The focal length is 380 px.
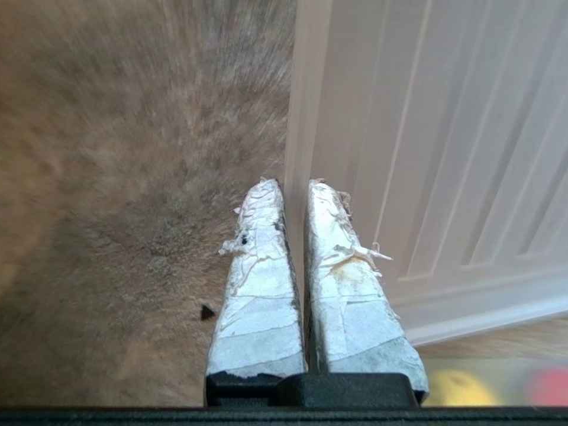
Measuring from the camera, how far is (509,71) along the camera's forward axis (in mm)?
208

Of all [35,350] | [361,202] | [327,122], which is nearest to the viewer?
[327,122]

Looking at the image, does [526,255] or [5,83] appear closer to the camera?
[5,83]

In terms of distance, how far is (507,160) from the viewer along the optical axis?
0.235 meters

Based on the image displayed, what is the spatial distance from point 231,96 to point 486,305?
0.768ft

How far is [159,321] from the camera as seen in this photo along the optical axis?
296 mm

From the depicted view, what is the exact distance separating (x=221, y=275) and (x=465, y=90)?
19.0 centimetres

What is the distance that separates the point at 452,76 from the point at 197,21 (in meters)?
0.134

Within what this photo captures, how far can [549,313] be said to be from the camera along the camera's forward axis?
304 millimetres

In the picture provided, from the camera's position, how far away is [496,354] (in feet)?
0.998

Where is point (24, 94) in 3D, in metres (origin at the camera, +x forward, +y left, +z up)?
(0.212, 0.150, 0.069)

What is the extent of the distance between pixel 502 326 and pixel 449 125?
0.177m

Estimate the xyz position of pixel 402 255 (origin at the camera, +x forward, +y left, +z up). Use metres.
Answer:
(0.250, -0.075, -0.027)

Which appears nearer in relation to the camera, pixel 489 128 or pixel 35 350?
pixel 489 128

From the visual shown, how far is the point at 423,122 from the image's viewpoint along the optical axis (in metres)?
0.209

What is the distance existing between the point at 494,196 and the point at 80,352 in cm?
33.7

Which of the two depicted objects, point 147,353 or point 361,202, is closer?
point 361,202

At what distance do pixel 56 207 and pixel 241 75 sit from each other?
0.152 meters

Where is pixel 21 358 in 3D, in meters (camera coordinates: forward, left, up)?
(0.317, 0.229, -0.127)

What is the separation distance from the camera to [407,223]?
0.785 ft

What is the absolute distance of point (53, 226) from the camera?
0.832 feet

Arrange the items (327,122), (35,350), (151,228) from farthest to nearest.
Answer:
(35,350), (151,228), (327,122)

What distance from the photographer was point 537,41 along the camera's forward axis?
0.203m
